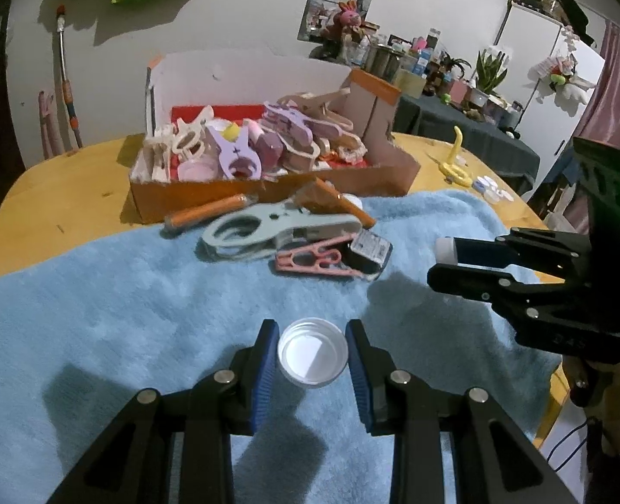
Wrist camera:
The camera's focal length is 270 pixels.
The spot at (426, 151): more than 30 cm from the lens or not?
yep
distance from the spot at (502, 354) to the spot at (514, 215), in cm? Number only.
34.8
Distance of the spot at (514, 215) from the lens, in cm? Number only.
39.3
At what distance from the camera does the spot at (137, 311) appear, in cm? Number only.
14.1
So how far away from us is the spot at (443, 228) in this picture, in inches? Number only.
10.9
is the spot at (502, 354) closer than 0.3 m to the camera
yep
